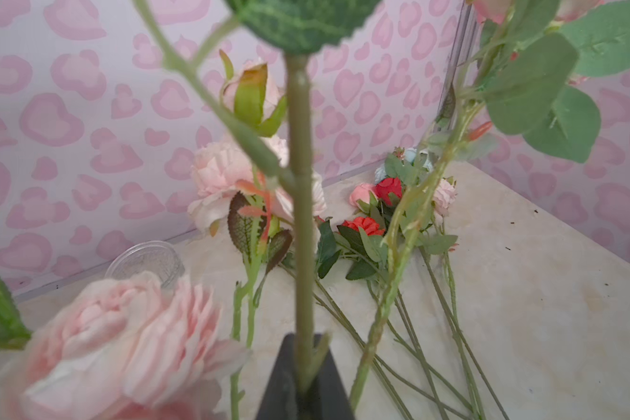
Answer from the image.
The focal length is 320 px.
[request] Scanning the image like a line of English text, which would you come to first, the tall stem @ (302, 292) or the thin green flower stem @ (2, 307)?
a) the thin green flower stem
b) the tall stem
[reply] a)
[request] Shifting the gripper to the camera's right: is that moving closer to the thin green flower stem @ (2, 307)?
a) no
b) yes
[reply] a)
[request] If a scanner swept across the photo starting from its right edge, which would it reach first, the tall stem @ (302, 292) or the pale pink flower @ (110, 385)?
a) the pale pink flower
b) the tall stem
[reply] b)
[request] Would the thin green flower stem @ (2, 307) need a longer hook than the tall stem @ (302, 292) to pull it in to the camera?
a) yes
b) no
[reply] a)
